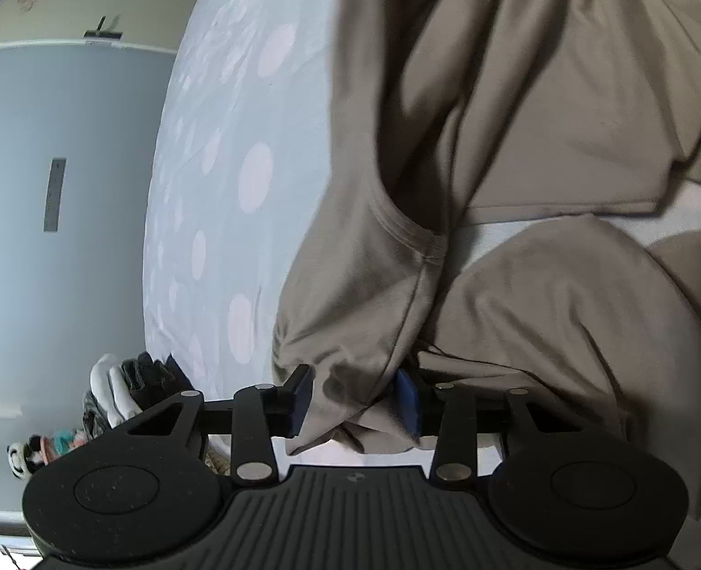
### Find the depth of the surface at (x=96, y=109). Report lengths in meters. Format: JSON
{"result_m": 1.402}

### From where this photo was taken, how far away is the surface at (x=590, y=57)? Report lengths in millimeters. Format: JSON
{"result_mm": 84}

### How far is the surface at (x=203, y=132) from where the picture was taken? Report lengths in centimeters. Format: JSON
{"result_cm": 47.5}

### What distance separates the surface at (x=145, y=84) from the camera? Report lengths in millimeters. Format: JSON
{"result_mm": 1547}

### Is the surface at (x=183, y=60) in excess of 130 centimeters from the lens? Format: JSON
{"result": false}

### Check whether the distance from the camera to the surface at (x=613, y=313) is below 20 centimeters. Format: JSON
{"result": true}

